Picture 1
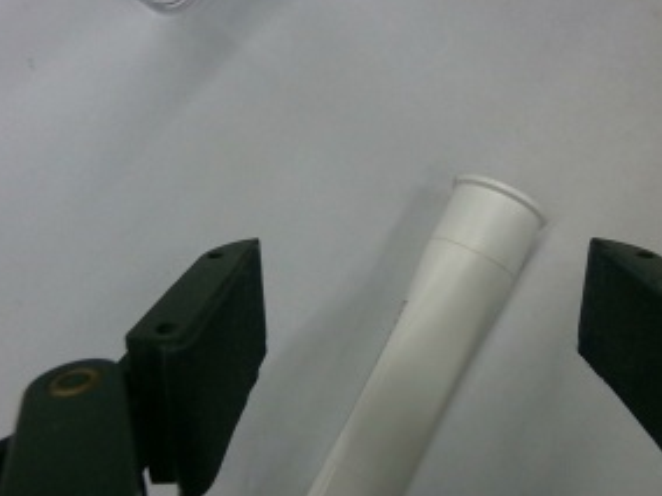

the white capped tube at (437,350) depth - 12 centimetres.
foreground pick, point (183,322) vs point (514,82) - Point (183,322).
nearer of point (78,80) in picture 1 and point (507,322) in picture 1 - Point (507,322) in picture 1.
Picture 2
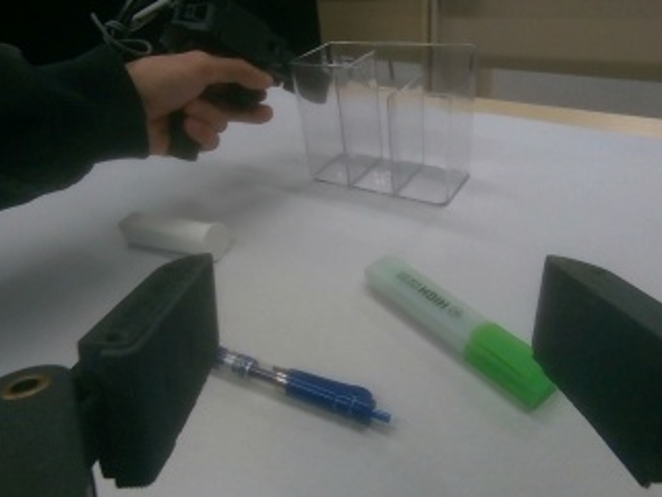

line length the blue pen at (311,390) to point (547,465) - 10 centimetres.
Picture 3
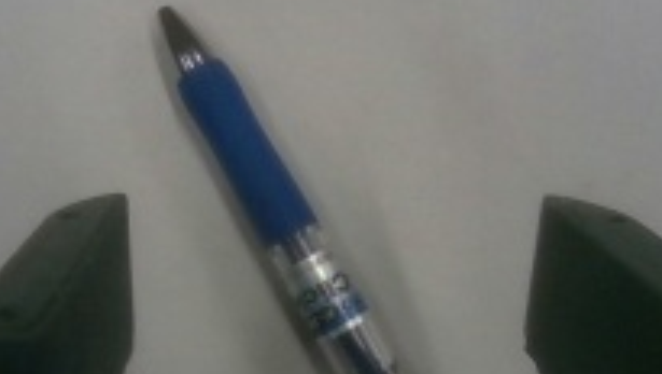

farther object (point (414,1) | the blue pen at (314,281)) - Point (414,1).
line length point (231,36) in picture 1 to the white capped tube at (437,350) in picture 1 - 12 centimetres.
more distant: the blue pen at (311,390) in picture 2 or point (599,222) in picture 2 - Point (599,222) in picture 2.
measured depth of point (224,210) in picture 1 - 15 centimetres.
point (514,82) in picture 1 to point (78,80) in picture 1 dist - 14 centimetres.
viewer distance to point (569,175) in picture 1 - 14 centimetres.
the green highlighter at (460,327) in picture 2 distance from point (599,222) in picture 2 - 15 centimetres.
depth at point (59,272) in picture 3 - 7 centimetres.
